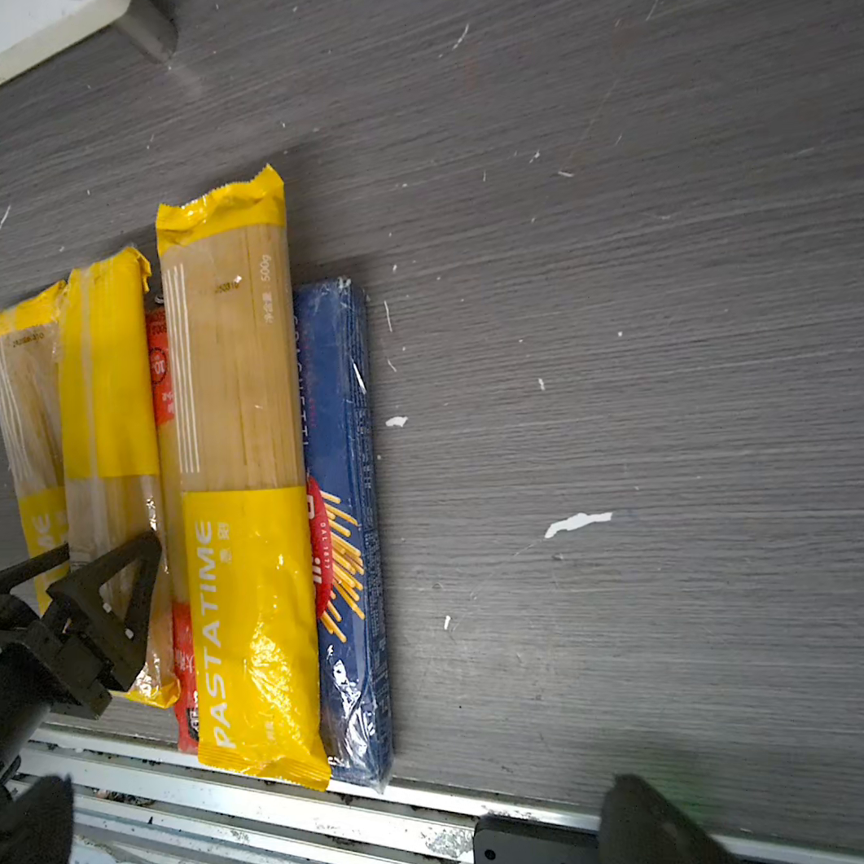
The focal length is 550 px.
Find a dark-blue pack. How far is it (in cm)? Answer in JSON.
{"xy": [346, 470], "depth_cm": 30.8}
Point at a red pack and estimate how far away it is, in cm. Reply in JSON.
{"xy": [159, 360], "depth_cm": 35.1}
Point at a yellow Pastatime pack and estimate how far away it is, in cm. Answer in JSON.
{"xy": [28, 401], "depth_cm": 39.4}
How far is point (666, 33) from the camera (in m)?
0.26
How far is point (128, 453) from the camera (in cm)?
34.5
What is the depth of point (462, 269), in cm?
30.5
